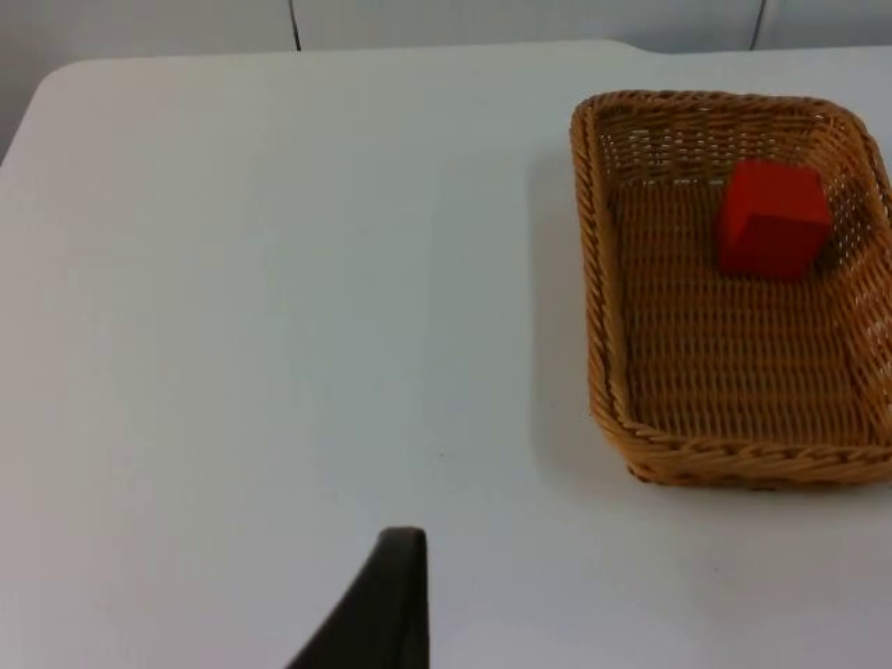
teleop here, will the red cube fit between the pads at 1 in open? Return a boolean.
false

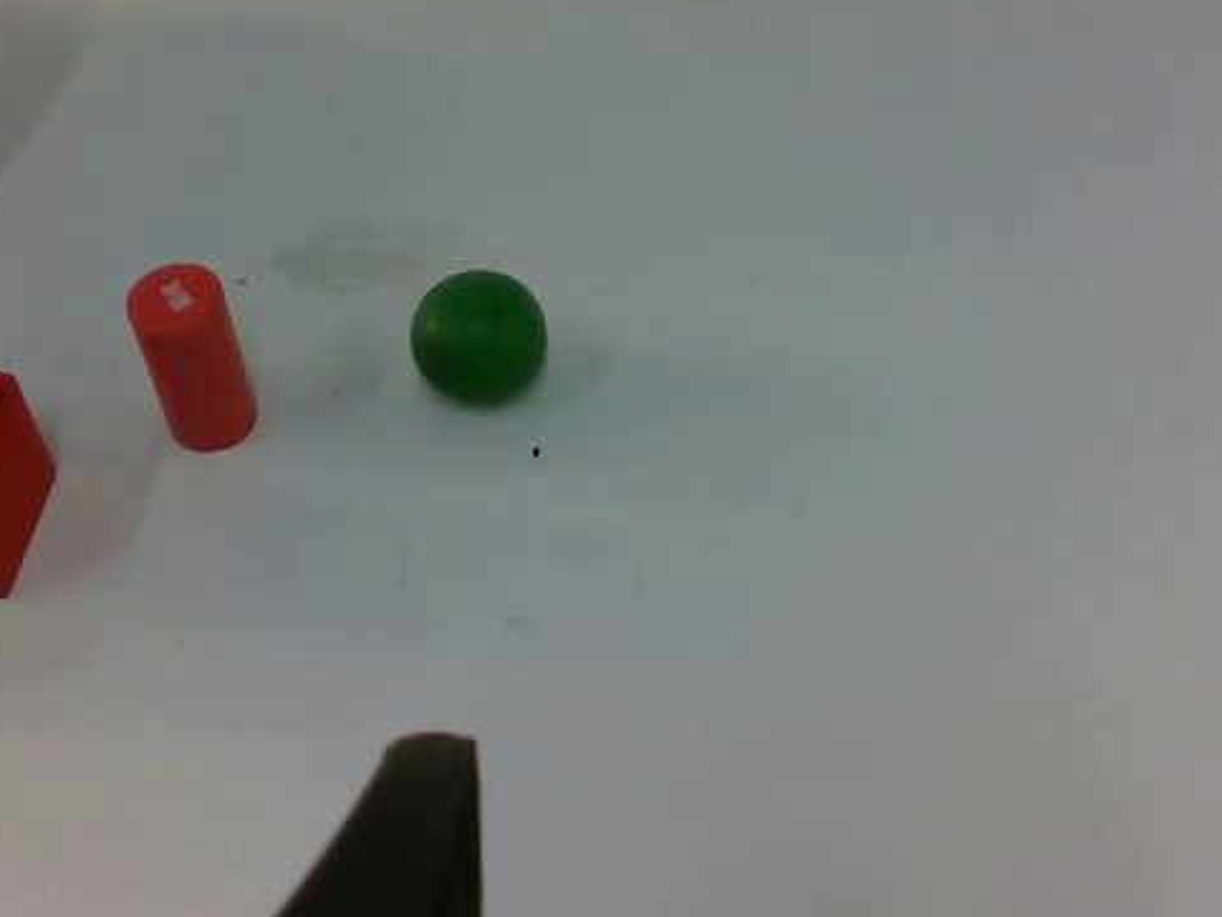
teleop here, will the red cylinder fit between the pads at 2 in open? Return a boolean.
true

